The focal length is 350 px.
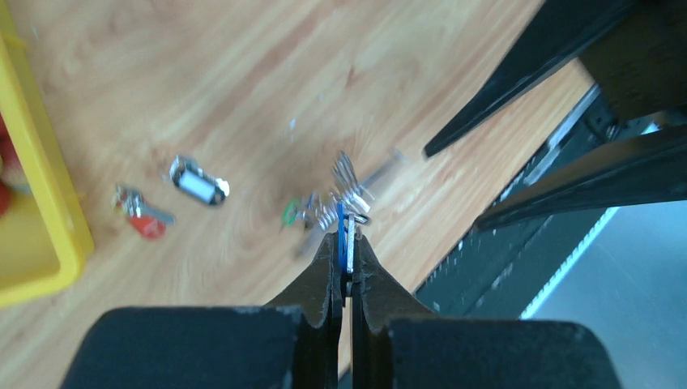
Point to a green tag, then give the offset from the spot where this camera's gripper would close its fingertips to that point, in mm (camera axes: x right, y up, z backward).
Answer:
(289, 212), offset (-57, 3, -191)

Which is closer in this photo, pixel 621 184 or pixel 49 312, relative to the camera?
pixel 621 184

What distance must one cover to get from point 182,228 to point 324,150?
150 millimetres

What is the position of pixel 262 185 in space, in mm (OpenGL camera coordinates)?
(-83, 11, -333)

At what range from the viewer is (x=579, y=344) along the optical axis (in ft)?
0.10

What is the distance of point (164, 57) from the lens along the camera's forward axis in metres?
0.31

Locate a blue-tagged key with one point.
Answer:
(341, 220)

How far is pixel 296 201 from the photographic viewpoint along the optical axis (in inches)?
13.43

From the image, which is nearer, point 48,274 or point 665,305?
point 48,274

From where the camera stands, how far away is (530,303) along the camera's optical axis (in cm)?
40.2

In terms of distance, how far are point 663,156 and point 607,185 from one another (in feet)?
0.06

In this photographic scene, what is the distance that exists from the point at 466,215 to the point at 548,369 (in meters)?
0.37

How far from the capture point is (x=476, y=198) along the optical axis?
0.38m

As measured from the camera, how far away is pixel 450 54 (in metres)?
0.37

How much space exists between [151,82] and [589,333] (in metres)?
0.35

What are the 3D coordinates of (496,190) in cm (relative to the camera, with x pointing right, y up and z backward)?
(16.3, 0.9, -38.9)

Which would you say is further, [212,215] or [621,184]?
[212,215]

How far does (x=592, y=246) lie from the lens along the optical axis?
0.42 m

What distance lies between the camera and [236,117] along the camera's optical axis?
1.061ft
